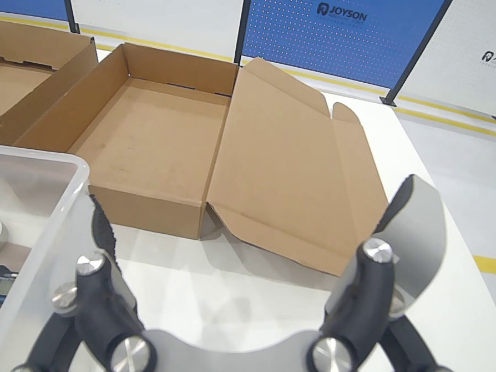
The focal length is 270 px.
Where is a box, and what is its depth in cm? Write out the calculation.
Location: (172, 139)
Endpoints: (49, 109), (381, 186)
Size in the image = √((381 - 49)² + (186 - 109)²) = 341 px
Actual size ≈ 48.2 cm
Distance = focal length × actual size / size in the image = 270 × 48.2 / 341 = 38.2 cm
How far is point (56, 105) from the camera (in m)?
0.326
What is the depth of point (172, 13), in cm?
213.4
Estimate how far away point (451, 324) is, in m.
0.287
